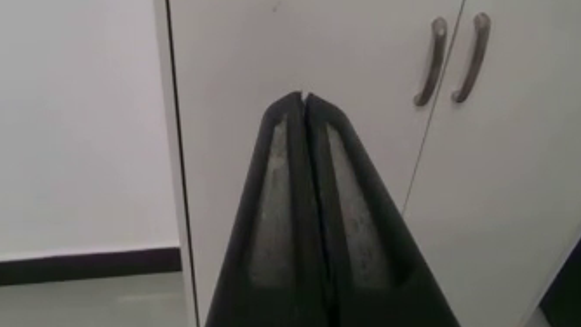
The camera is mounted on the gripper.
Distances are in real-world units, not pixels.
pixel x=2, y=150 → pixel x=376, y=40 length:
66.0 centimeters.
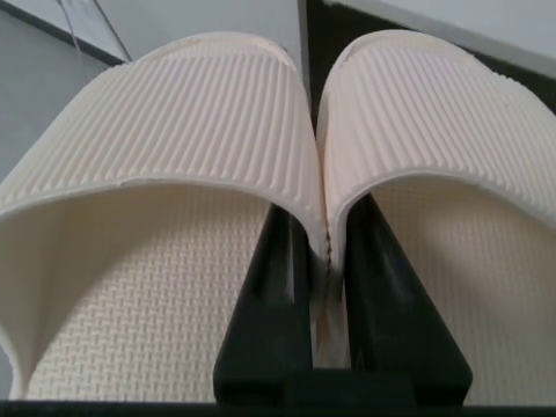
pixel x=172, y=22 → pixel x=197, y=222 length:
75.1 centimeters.
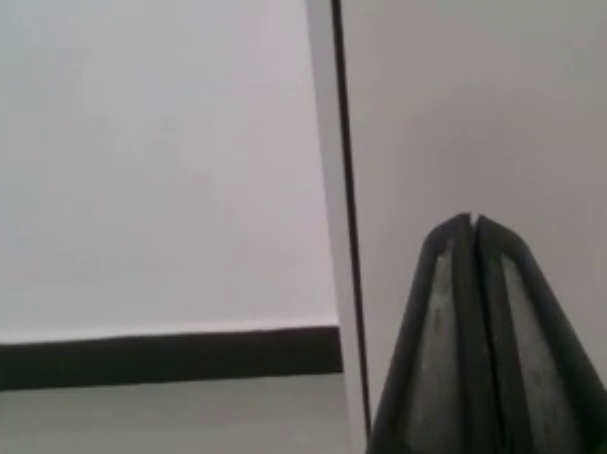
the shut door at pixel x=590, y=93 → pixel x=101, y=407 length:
68.4 centimeters.
